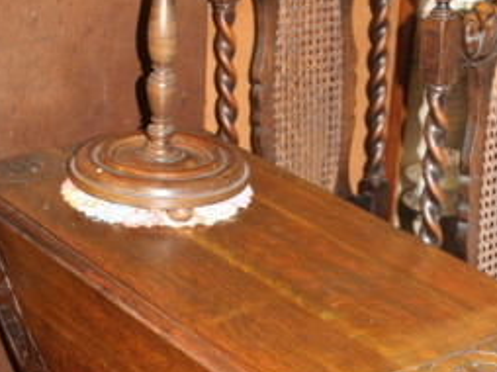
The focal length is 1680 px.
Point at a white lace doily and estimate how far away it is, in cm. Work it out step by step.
Position in the image: (151, 214)
Edges: (69, 204), (245, 206)
Span in the image = sqrt((245 - 69)^2 + (206 - 204)^2) = 176 px
Physical span ≈ 31.0 cm
Depth = focal length * physical span / span in the image = 1680 * 31.0 / 176 = 295.9 cm
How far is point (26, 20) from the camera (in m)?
3.170
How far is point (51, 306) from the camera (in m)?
2.946
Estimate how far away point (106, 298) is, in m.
2.775
